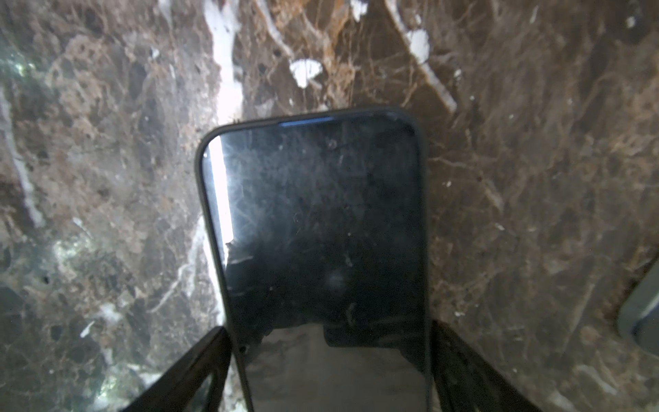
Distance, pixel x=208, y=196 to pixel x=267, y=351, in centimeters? Pixel x=208, y=196 and pixel x=267, y=351 are 5.7 centimeters apart.
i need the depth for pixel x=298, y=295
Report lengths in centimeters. The camera sees pixel x=298, y=295 at a depth of 8.0 centimeters.
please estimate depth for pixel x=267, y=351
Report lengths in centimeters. The camera is separated from pixel x=267, y=351 by 8.5 centimeters.
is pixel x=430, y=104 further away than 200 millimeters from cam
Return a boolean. false
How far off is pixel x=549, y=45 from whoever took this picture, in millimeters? Pixel x=549, y=45 is at a depth of 77 millimeters.
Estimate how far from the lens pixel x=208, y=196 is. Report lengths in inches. Pixel x=208, y=196 is at a depth of 3.0 inches.
